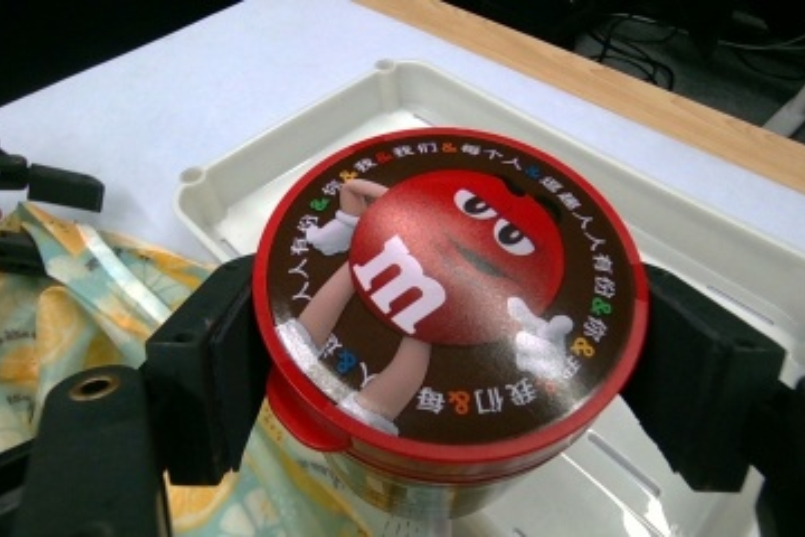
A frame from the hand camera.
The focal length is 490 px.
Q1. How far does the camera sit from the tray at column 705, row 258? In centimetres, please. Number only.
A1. 27.1

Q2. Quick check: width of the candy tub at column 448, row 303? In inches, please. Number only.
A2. 2.6

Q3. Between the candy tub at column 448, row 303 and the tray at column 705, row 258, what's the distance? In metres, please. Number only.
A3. 0.254

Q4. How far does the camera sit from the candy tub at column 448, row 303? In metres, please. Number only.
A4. 0.079

